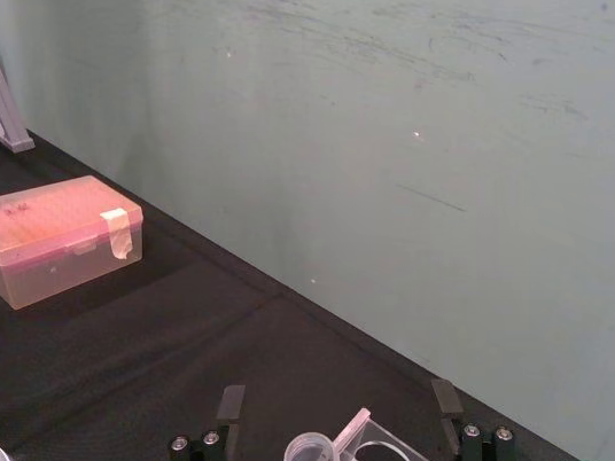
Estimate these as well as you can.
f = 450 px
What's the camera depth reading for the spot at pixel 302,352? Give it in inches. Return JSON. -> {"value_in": 13.8}
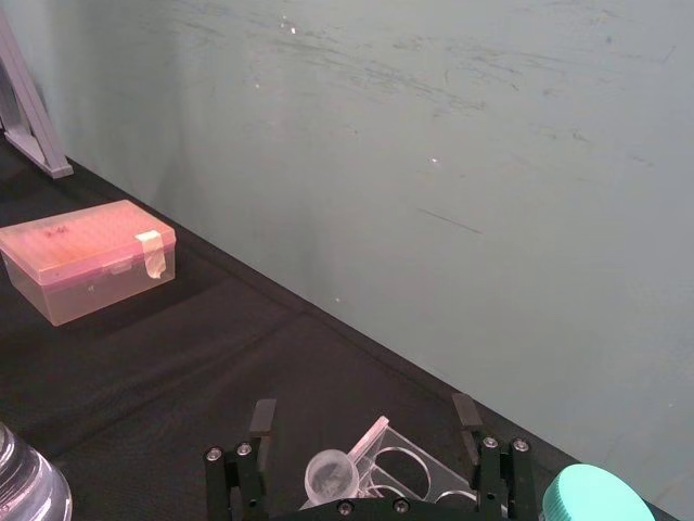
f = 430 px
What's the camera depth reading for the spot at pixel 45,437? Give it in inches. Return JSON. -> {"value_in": 10.4}
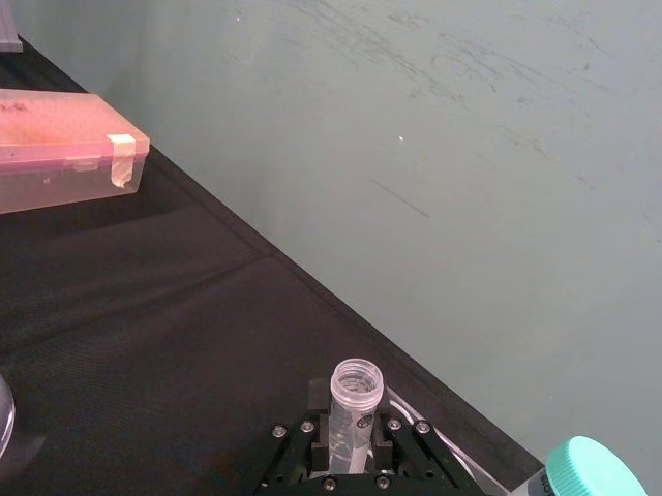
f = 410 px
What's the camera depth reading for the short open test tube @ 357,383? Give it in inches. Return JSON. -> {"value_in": 5.8}
